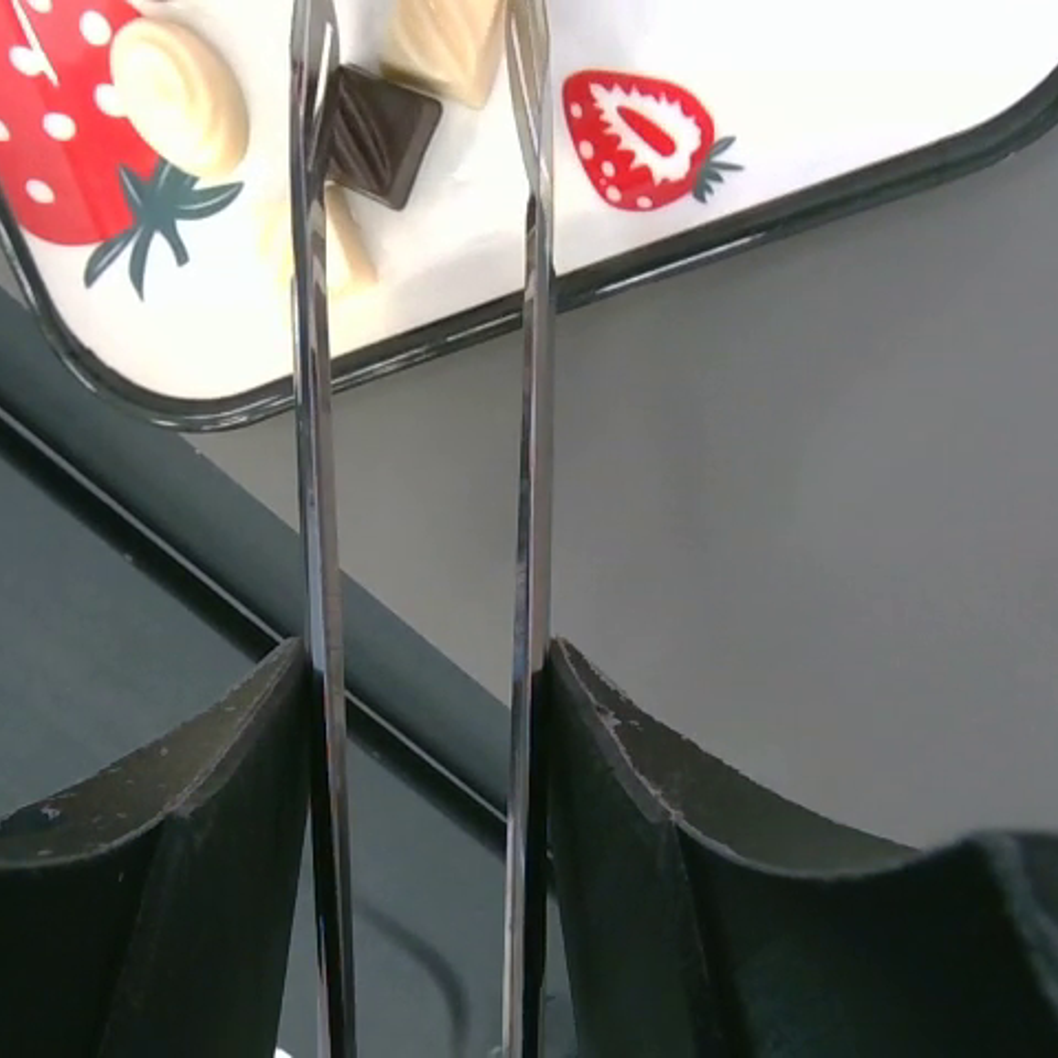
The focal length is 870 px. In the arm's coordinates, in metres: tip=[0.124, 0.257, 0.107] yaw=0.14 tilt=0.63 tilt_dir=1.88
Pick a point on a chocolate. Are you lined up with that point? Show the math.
Chocolate: pixel (384, 120)
Spot straight below the gripper: (472, 522)
Error right in the image ≈ -0.021 m
Error up in the image ≈ 0.101 m
Image right, in the arm's axes = (cos(yaw), sin(yaw)) = (cos(0.14), sin(0.14)) = (0.990, 0.140)
Image up, in the arm's axes = (-sin(yaw), cos(yaw)) = (-0.140, 0.990)
Move = error right · image right + error up · image up = -0.021 · (0.990, 0.140) + 0.101 · (-0.140, 0.990) = (-0.035, 0.097) m
Goal = tip + move = (0.124, 0.257) + (-0.035, 0.097) = (0.089, 0.354) m
Distance to move = √((-0.035)² + 0.097²) = 0.103 m
Lined up (within 0.02 m)? 0.103 ≥ 0.02, so no
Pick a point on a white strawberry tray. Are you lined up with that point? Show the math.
White strawberry tray: pixel (706, 115)
Spot straight below the gripper: (472, 522)
Error right in the image ≈ 0.054 m
Error up in the image ≈ 0.102 m
Image right, in the arm's axes = (cos(yaw), sin(yaw)) = (cos(0.14), sin(0.14)) = (0.990, 0.140)
Image up, in the arm's axes = (-sin(yaw), cos(yaw)) = (-0.140, 0.990)
Move = error right · image right + error up · image up = 0.054 · (0.990, 0.140) + 0.102 · (-0.140, 0.990) = (0.039, 0.109) m
Goal = tip + move = (0.124, 0.257) + (0.039, 0.109) = (0.163, 0.366) m
Distance to move = √(0.039² + 0.109²) = 0.116 m
Lined up (within 0.02 m)? 0.116 ≥ 0.02, so no
